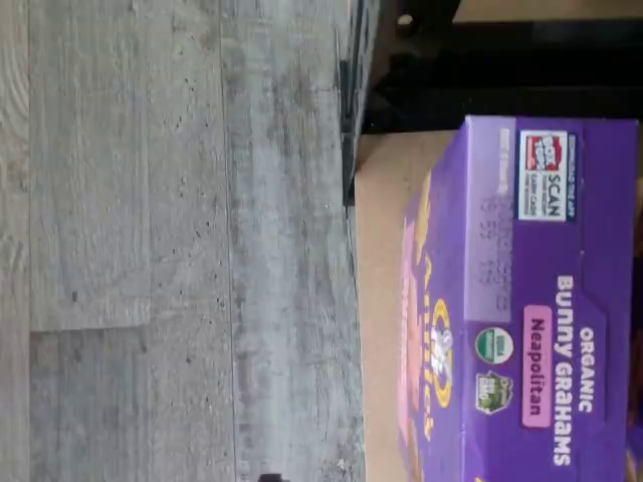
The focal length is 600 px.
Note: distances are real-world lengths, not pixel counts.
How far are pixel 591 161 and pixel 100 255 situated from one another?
360 millimetres

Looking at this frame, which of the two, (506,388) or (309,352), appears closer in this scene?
(506,388)

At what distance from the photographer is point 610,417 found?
161mm

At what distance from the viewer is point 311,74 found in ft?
1.49

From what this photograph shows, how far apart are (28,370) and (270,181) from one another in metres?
0.22

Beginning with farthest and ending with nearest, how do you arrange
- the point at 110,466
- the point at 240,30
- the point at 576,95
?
the point at 240,30, the point at 110,466, the point at 576,95

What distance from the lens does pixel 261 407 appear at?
0.43m

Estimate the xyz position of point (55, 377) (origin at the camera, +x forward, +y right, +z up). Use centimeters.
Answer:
(42.9, -19.3, -8.8)

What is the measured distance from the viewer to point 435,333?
0.672 feet

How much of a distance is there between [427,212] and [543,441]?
0.10 metres

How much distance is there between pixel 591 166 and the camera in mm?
167

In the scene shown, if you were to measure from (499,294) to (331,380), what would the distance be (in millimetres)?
283

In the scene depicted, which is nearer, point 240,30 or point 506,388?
point 506,388

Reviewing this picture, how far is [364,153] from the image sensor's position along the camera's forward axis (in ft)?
1.23

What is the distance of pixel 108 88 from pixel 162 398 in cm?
22.9

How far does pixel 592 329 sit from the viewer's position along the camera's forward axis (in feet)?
0.53

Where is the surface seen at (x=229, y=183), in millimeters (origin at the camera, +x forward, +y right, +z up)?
(445, -74, 50)

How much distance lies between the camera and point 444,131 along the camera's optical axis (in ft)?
1.23

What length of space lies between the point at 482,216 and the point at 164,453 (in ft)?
1.10

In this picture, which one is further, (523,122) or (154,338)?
(154,338)

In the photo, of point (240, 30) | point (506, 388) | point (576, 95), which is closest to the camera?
point (506, 388)

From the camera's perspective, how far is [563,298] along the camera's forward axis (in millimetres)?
163

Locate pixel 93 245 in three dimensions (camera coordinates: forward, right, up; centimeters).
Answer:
(43.8, -17.0, 0.5)
